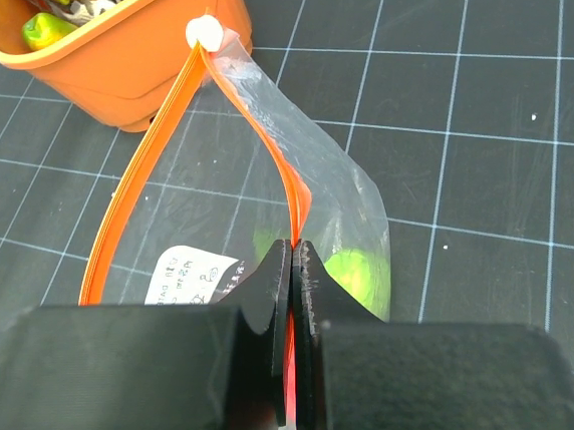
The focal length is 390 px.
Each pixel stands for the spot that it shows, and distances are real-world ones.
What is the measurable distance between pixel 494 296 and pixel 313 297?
32.1 cm

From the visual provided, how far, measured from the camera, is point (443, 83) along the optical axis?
0.44 m

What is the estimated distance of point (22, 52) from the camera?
0.43 m

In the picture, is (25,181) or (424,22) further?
(25,181)

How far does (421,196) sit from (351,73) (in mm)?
183

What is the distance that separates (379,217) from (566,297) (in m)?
0.18

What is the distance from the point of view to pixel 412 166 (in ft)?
1.36

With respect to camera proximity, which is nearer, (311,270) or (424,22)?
(311,270)

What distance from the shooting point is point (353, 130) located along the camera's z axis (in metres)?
0.45

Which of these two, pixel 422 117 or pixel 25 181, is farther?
pixel 25 181

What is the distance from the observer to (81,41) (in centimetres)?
37.1

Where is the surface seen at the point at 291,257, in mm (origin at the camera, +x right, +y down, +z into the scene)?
(2, 14, 130)

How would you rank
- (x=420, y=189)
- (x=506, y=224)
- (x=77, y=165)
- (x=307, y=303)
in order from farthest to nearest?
(x=77, y=165), (x=420, y=189), (x=506, y=224), (x=307, y=303)

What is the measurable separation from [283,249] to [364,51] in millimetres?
420

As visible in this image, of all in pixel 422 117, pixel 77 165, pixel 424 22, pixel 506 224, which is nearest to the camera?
pixel 506 224

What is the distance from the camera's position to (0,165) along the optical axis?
22.57 inches

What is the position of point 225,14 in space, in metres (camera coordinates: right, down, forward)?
(-0.069, -0.224, 0.433)

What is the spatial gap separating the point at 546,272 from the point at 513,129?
0.15m

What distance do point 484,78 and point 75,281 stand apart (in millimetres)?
527

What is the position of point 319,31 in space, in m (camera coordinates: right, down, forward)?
(0.043, -0.244, 0.512)

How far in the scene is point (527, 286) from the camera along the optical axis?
34.7cm

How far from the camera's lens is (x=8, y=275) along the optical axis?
49.9cm

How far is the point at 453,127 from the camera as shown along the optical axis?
1.371 ft
